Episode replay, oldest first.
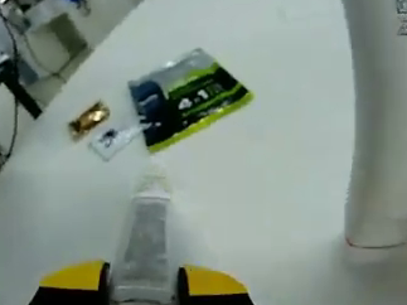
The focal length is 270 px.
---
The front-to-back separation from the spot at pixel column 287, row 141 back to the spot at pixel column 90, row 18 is 212 cm.
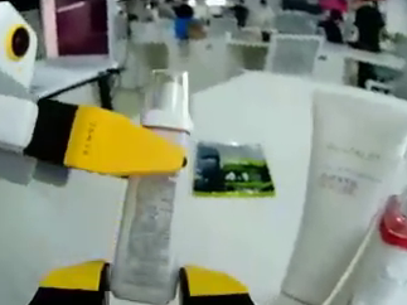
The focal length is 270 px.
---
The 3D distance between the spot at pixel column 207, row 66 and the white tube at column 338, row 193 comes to 275 cm.
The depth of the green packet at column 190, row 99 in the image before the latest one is 29 cm.
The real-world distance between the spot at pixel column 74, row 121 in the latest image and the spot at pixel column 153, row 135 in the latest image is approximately 3 cm.
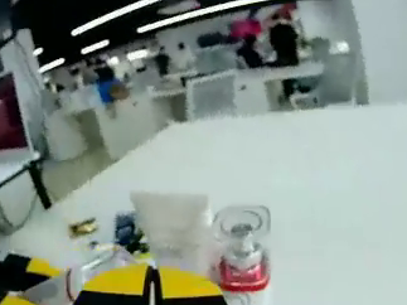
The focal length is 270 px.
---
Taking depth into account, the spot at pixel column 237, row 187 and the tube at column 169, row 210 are 39 cm apart.
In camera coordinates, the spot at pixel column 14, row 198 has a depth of 148 cm.
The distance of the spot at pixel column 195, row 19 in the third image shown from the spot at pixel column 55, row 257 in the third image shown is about 412 cm.
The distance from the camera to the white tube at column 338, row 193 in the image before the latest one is 14 cm.
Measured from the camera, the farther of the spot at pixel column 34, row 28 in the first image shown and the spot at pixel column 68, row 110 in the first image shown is the spot at pixel column 34, row 28 in the first image shown.
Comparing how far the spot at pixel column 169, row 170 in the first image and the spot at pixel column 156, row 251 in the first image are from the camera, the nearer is the spot at pixel column 156, row 251 in the first image.
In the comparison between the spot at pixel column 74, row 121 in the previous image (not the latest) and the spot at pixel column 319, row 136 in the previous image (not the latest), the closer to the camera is the spot at pixel column 74, row 121 in the previous image (not the latest).
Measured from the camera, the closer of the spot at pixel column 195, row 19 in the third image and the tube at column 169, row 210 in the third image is the tube at column 169, row 210 in the third image.
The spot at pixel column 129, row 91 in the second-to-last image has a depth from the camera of 369 cm.
